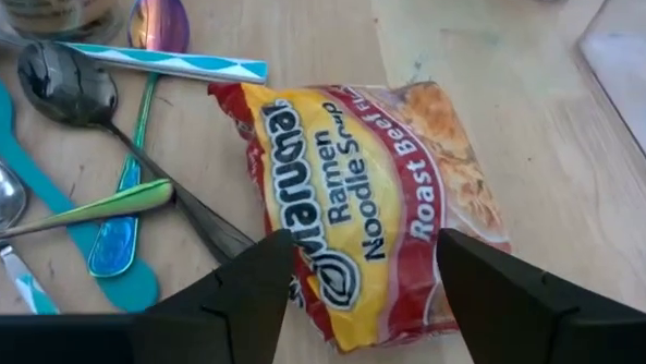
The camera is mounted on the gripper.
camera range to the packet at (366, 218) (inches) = 4.8
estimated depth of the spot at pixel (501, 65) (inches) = 9.4
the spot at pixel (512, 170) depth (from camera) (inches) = 7.6
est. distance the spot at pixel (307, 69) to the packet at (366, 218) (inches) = 5.2
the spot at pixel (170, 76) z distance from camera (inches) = 8.2
